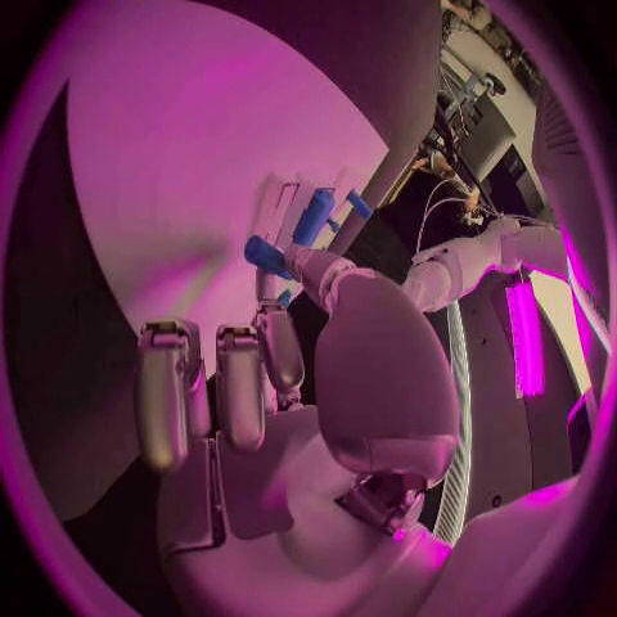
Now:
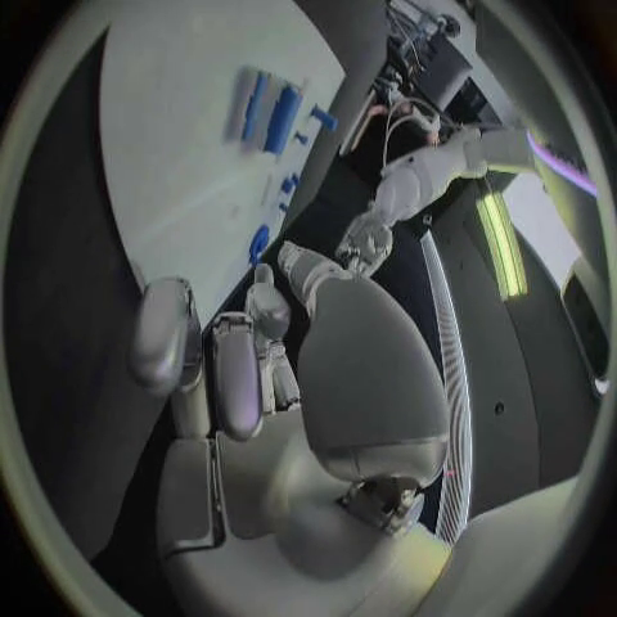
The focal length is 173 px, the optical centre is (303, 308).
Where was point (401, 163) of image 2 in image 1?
[435, 254]
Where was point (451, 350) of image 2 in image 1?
[461, 427]
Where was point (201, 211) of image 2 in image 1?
[218, 302]
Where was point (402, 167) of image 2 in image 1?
[435, 260]
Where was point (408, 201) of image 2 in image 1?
[436, 295]
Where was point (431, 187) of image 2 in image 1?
[462, 282]
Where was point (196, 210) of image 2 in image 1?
[213, 302]
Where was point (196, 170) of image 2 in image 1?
[213, 276]
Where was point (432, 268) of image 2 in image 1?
[455, 337]
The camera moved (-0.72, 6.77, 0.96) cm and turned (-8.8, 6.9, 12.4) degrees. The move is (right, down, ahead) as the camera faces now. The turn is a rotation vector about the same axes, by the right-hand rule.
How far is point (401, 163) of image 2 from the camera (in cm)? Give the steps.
Same point in image 1: (435, 254)
Lens distortion: too large to triangulate
Depth ≈ 30.3 cm
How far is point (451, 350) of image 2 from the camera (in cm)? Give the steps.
Same point in image 1: (461, 427)
Lens distortion: too large to triangulate
Depth ≈ 161.5 cm
